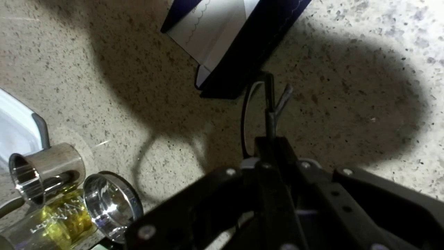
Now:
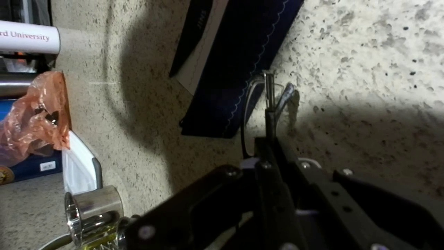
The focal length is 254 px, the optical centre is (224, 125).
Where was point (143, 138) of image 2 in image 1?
[115, 94]
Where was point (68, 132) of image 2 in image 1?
out of view
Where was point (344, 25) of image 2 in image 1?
[358, 11]
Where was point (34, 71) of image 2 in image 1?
out of view
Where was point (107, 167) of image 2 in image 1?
[56, 124]
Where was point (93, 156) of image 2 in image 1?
[32, 111]
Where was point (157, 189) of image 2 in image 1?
[136, 145]
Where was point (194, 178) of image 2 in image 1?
[186, 134]
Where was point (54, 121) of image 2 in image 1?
out of view
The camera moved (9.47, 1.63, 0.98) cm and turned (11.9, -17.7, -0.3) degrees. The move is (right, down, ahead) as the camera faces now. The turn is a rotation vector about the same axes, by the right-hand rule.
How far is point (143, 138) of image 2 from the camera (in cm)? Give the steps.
In image 1: (115, 94)
Lens distortion: small
Corrected for the turn = (115, 94) rotated by (-11.9, 17.7, 0.3) degrees = (200, 147)
Disparity in x = 200 - 143 = 57 px
Pixels from centre = 200 - 224 = -24 px
Depth = (focal length × move right - pixels from centre × move ahead) / disparity = (254 × 9.47 - (-24) × 0.98) / 57 = (2405.38 - (-23.52)) / 57 = 2428.9 / 57 = 42.6 cm
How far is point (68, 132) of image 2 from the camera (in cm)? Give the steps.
In image 1: out of view, so can't triangulate
Estimated depth ≈ 73.0 cm
